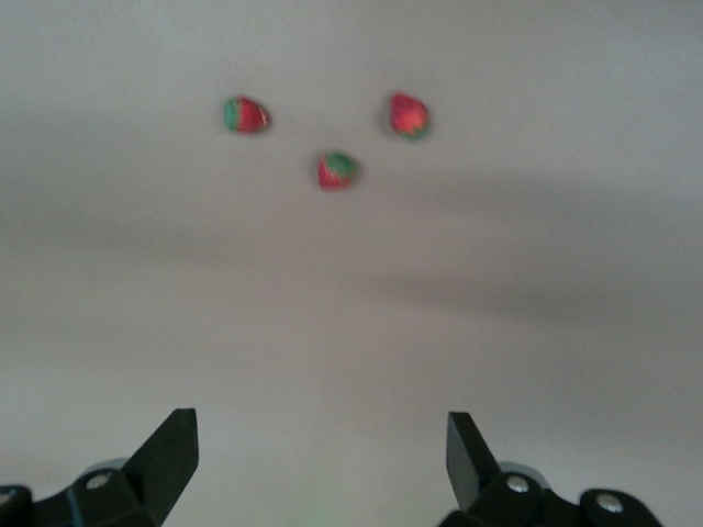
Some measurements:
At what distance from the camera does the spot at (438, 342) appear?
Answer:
~44.9 cm
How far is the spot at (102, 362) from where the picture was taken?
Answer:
~48.4 cm
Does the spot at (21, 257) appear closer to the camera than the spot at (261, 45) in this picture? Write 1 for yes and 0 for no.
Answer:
0
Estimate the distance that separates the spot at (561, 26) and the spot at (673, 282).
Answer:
~26.4 cm
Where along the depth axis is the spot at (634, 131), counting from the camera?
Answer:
~35.8 cm
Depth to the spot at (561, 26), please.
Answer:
~33.2 cm
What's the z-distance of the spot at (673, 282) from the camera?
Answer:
~40.8 cm
